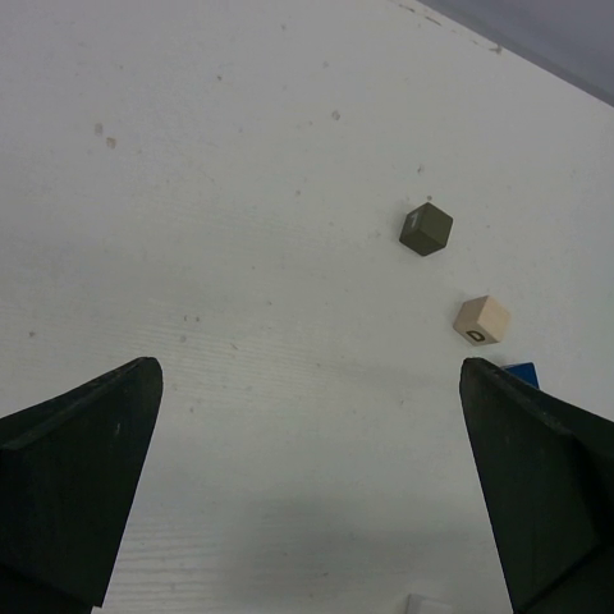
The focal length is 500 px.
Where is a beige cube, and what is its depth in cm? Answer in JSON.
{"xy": [482, 320], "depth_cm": 41.3}
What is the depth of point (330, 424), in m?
0.363
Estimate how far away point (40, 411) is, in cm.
10.1
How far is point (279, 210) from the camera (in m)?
0.377
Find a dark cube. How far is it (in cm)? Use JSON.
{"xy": [425, 233], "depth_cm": 40.4}
